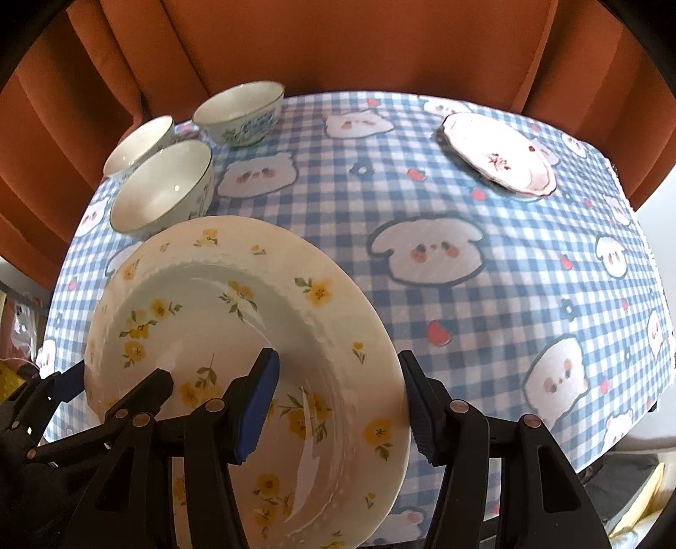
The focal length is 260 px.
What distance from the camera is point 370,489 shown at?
0.263ft

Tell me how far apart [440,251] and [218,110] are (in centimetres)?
34.6

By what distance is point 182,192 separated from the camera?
0.233 m

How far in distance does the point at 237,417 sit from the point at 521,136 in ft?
1.534

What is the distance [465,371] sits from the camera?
187 mm

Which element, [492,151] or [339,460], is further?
[492,151]

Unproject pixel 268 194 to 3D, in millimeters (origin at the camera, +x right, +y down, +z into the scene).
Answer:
(-75, -104, 266)

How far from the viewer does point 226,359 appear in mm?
128

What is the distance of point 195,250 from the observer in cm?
12.0

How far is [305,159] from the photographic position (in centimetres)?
28.7

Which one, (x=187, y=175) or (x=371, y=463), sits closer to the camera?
(x=371, y=463)

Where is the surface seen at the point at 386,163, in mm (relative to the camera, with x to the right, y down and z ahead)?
(60, -150, 280)

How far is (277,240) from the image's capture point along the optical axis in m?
0.118

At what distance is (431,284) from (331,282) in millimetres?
138

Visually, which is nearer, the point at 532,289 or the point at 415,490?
the point at 415,490

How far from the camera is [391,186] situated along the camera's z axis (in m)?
0.264

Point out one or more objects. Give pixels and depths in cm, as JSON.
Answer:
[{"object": "small pink plate", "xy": [499, 156], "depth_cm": 28.4}]

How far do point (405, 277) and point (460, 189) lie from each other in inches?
5.60
